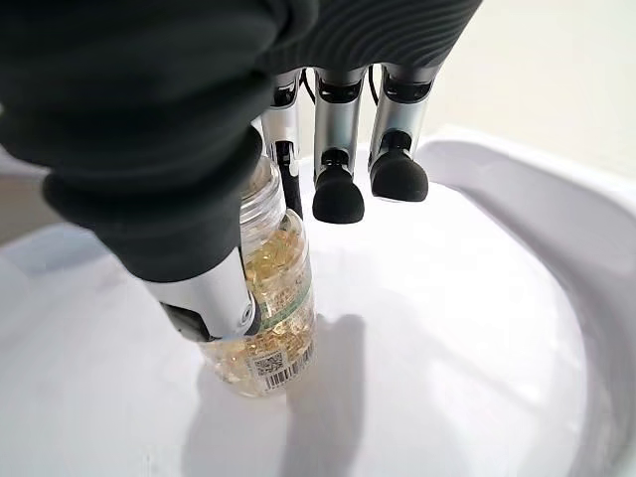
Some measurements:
the spot at (x=262, y=399) distance from lens: 14.1 centimetres.
extra depth of the spot at (x=235, y=409) over the spot at (x=171, y=114): 9.7 centimetres.
lens-to-spot at (x=175, y=120) distance: 4.4 centimetres.
Distance (the spot at (x=262, y=399), the spot at (x=175, y=120)): 13.2 centimetres.
the spot at (x=116, y=31) depth: 3.6 centimetres.
